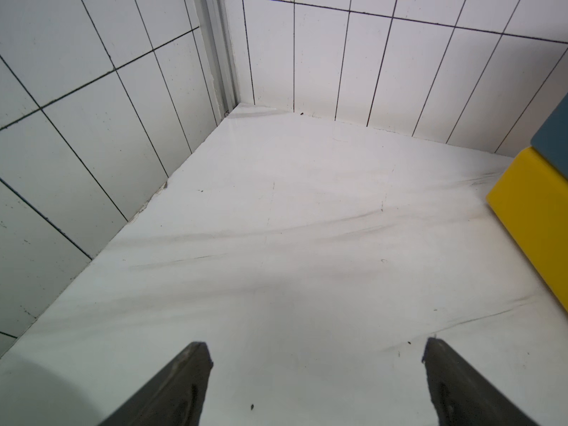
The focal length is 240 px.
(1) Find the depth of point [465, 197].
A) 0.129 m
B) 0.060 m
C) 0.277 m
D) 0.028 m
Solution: C)
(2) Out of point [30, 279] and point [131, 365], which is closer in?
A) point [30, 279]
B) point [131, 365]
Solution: B)
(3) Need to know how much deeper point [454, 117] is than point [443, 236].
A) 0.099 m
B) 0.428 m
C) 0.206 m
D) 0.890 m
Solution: A)
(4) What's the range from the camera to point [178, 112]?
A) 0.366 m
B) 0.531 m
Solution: A)
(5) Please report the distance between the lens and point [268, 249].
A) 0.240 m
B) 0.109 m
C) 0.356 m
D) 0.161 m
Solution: A)
